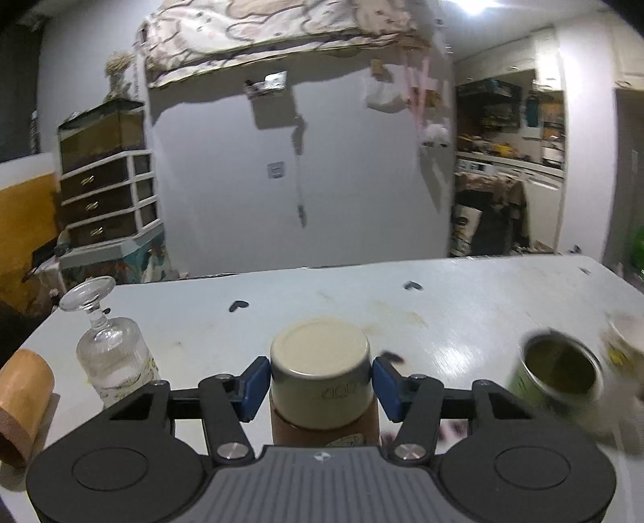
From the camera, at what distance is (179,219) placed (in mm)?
1029

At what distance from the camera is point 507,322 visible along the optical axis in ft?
1.09

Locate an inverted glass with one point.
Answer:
(111, 362)

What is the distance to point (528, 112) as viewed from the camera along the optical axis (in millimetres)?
1873

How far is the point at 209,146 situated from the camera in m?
0.91

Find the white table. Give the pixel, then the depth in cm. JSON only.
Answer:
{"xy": [443, 306], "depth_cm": 37.8}

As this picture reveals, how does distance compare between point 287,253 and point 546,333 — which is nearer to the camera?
point 546,333

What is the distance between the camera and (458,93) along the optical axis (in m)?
2.37

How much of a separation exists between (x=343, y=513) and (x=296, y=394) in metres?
0.08

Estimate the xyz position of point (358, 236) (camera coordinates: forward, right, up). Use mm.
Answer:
(1095, 136, 213)

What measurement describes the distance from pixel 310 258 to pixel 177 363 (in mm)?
854

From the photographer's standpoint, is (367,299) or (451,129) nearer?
(367,299)

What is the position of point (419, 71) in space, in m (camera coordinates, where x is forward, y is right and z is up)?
(0.797, 0.344, 0.777)

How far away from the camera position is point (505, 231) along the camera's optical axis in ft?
3.79

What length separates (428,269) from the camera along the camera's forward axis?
48.2 cm

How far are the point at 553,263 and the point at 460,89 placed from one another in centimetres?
290.8

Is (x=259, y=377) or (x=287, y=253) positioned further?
(x=287, y=253)

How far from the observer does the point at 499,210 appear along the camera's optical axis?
111.5 centimetres

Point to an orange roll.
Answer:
(22,402)

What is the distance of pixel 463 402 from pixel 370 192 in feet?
3.36

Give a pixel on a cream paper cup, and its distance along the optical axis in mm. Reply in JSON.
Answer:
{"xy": [320, 374], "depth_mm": 121}
